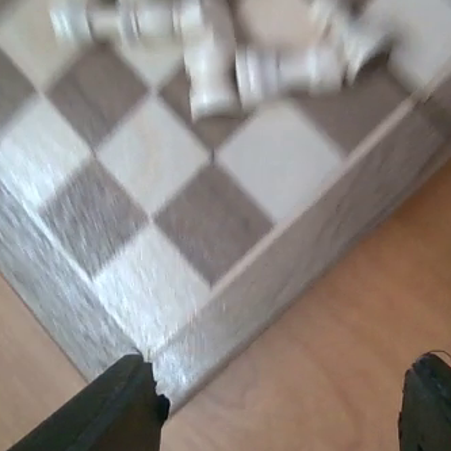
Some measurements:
1. What lateral correction lines the TCP up with the toppled pawn at (360, 42)? [m] Reply in plain English.
Maybe 0.023m to the right.
2. Along the approach direction, how far is the toppled pawn at (360, 42) past the fingertips? [m] Reply in plain English.
0.086m in the pointing direction.
3. What vertical correction in the tool frame aligns the tool tip with the toppled pawn at (360, 42)? [m] Reply in plain English.
I'd say 0.045m up.
